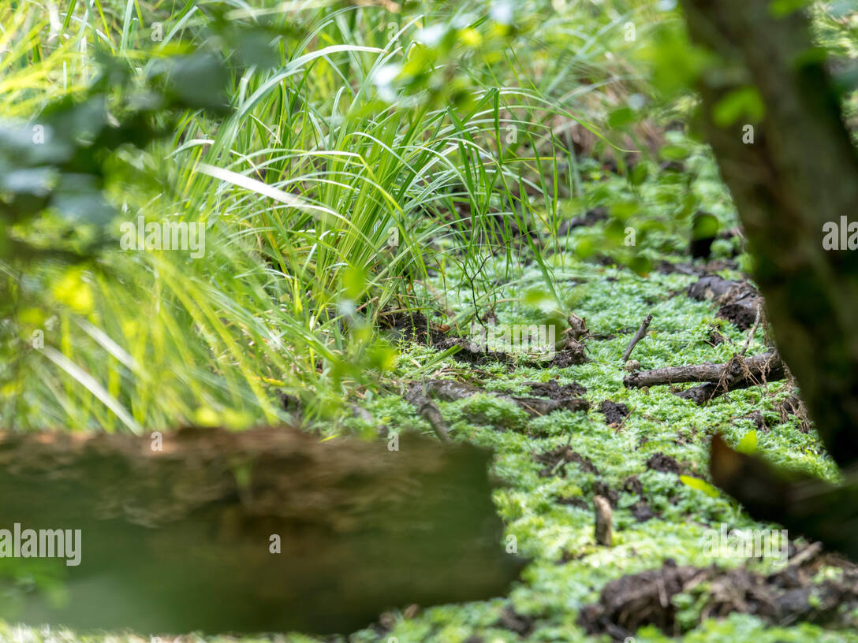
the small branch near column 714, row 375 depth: 288 centimetres
